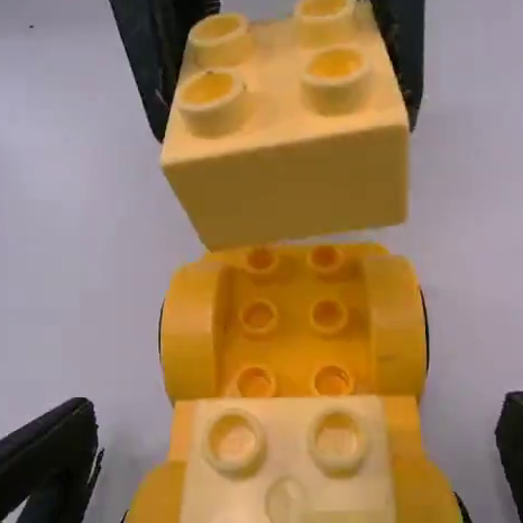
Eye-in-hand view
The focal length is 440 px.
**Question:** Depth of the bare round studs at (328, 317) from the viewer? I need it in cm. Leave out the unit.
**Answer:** 10.0

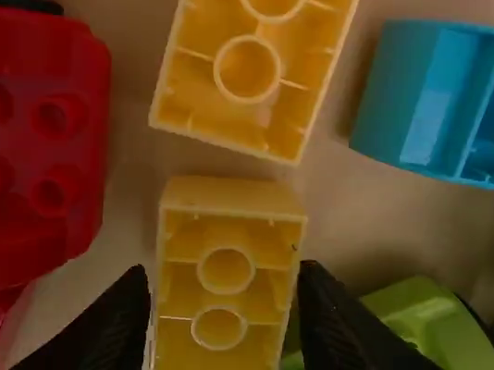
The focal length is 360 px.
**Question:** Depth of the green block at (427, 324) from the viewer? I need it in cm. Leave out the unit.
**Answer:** 9.7

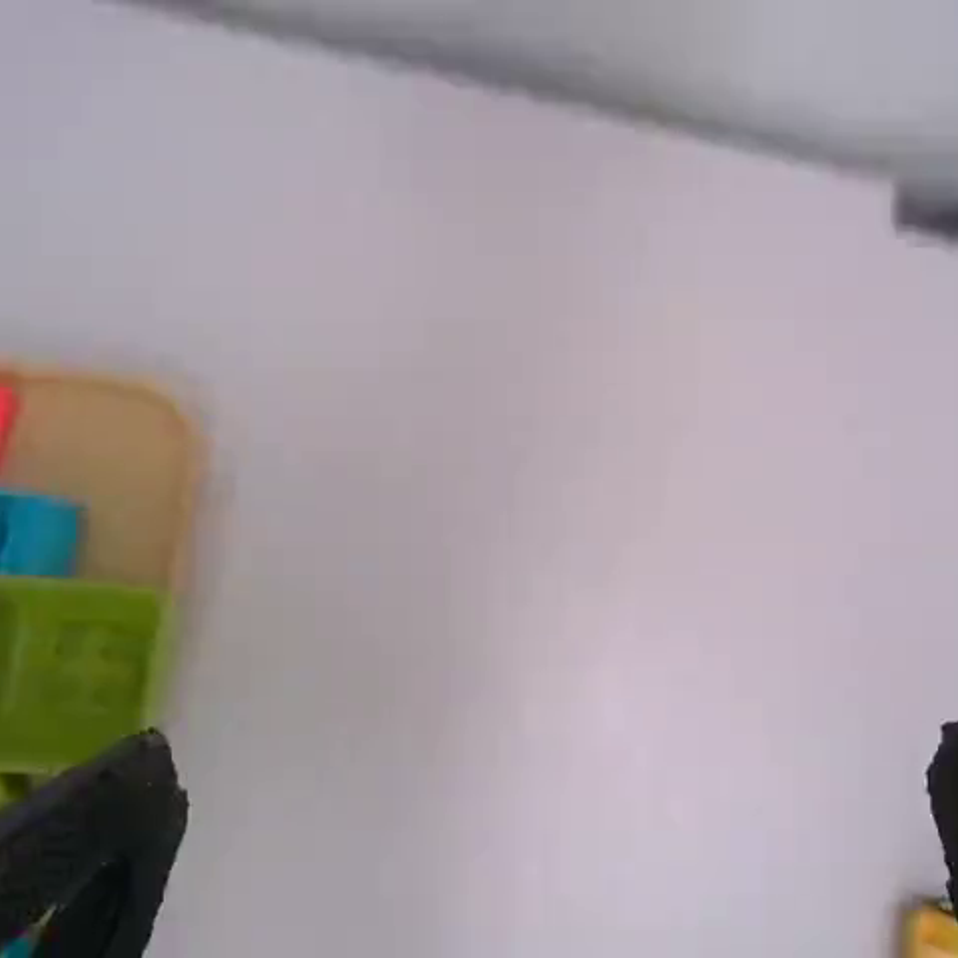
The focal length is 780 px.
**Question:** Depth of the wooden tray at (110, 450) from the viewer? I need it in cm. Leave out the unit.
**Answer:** 31.6

